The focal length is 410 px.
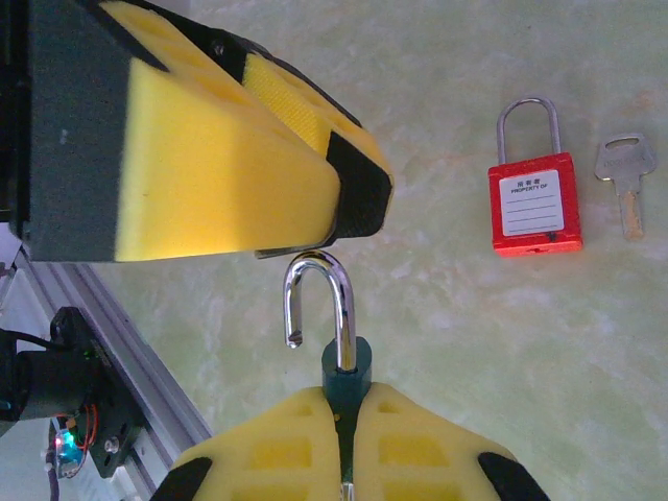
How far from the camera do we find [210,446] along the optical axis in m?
0.066

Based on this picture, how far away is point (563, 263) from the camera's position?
0.663 feet

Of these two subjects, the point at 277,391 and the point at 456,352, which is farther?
the point at 277,391

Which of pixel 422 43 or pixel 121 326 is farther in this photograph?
pixel 121 326

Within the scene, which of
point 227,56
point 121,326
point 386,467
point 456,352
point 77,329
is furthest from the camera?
point 77,329

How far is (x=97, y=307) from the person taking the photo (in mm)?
445

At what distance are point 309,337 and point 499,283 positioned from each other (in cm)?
13.0

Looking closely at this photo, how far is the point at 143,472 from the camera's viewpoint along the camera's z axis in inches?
13.77

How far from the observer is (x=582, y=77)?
8.44 inches

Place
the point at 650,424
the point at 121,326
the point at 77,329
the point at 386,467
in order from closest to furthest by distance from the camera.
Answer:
the point at 386,467
the point at 650,424
the point at 121,326
the point at 77,329

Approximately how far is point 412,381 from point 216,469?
7.38 inches

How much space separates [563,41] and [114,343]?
1.470 feet

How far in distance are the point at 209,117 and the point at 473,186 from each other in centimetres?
19.8

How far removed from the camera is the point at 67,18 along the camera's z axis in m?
0.069

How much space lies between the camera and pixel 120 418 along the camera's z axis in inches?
14.37

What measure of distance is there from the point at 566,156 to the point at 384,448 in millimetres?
180

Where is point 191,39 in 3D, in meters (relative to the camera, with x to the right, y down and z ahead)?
(-0.044, -0.064, 0.122)

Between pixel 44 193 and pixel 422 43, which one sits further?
pixel 422 43

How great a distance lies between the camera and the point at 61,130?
2.94 inches

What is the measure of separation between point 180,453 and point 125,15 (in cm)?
33.5

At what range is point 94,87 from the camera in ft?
0.225

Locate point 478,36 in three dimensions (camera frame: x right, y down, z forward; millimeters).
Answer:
(89, -135, 253)

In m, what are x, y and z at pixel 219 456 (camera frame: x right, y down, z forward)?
(-0.018, 0.032, 0.063)
